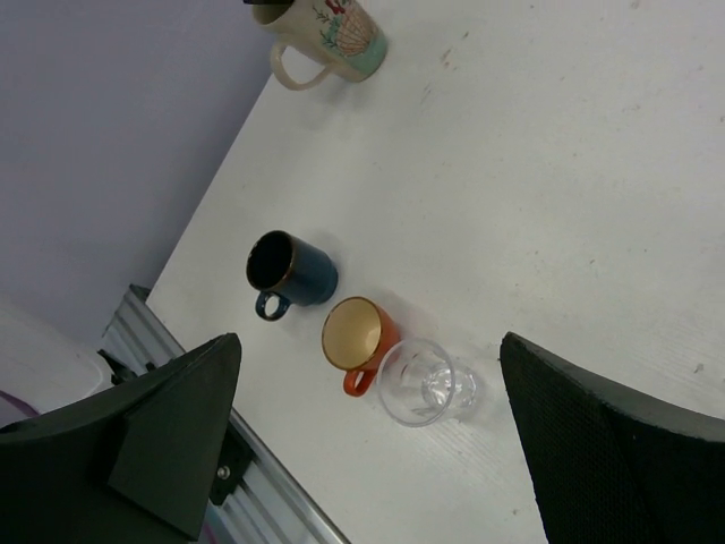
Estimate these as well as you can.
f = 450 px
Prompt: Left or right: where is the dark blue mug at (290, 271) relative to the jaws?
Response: left

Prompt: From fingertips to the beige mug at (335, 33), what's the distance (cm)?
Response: Around 44.1 cm, I'd say.

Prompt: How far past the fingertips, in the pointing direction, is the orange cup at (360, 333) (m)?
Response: Around 0.126 m forward.

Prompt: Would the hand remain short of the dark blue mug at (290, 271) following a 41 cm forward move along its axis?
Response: No

